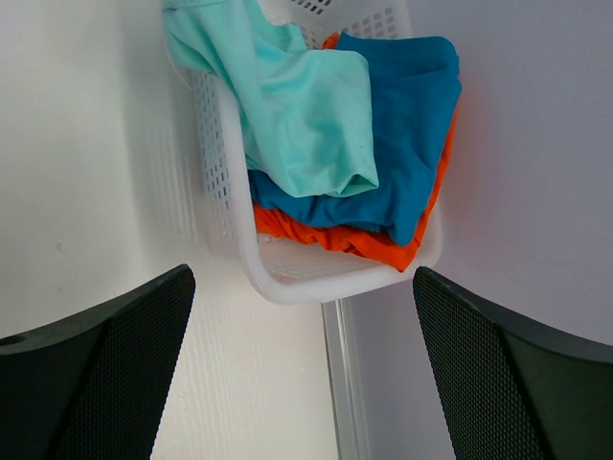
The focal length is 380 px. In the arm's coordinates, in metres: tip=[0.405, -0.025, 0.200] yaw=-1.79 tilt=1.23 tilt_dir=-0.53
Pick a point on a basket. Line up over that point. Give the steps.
Basket: at (290, 272)
Going straight down, the gripper lands at: (147, 295)
Gap right in the picture: about 0.078 m
Gap up in the picture: about 0.017 m
Picture right, in the arm's axes = (cos(yaw), sin(yaw)) = (cos(-1.79), sin(-1.79)) = (-0.217, -0.976)
Picture up, in the arm's axes = (-sin(yaw), cos(yaw)) = (0.976, -0.217)
Move = gap right * picture right + gap up * picture up = 0.078 * (-0.217, -0.976) + 0.017 * (0.976, -0.217) = (0.000, -0.080) m
New position = tip + move = (0.405, -0.025) + (0.000, -0.080) = (0.405, -0.105) m
Length of the move = sqrt(0.000^2 + (-0.080)^2) = 0.080 m
Lined up already (within 0.02 m)? 0.080 >= 0.02, so no
